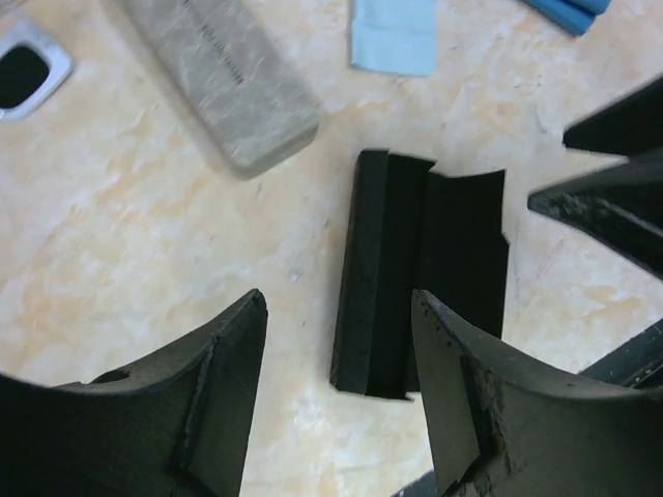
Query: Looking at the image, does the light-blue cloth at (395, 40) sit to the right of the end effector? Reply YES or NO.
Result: YES
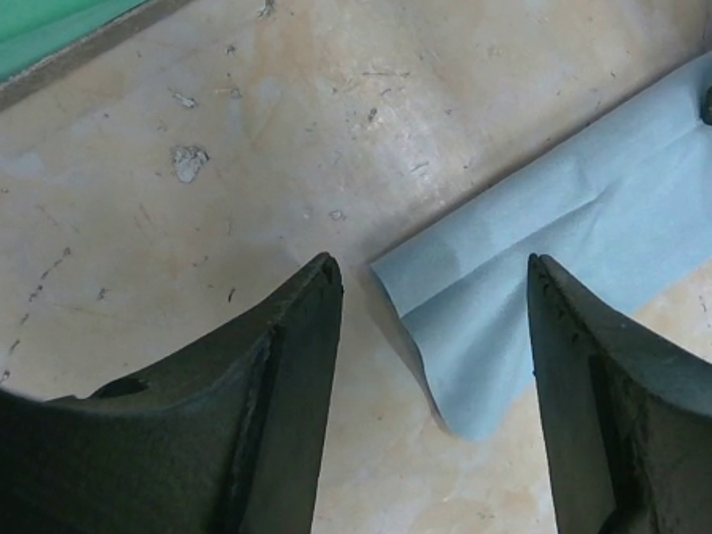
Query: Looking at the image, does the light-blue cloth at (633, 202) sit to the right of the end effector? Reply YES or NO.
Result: YES
